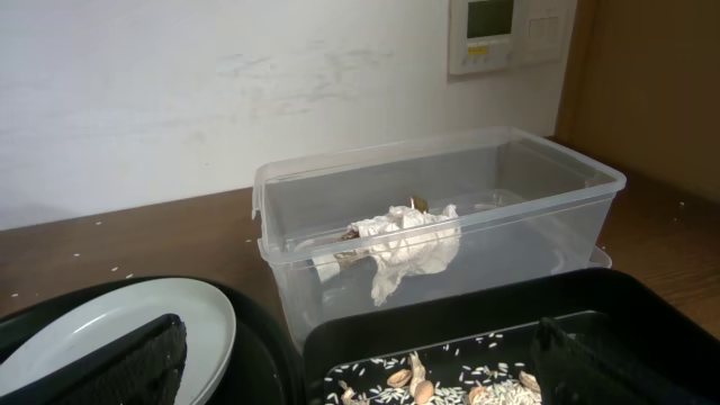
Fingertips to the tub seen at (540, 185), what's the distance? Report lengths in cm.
40.2 cm
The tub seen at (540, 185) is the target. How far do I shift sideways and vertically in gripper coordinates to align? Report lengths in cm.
right 21.4 cm, then down 8.9 cm
